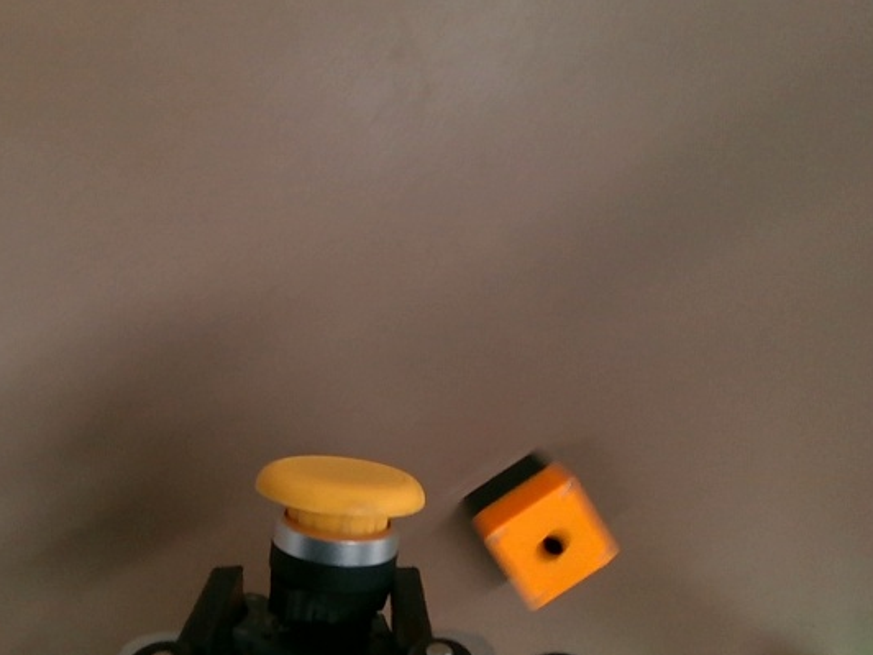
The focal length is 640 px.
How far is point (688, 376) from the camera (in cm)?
51.1
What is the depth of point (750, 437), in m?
0.533
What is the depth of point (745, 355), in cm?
51.2
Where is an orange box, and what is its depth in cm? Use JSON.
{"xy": [537, 521], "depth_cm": 45.7}
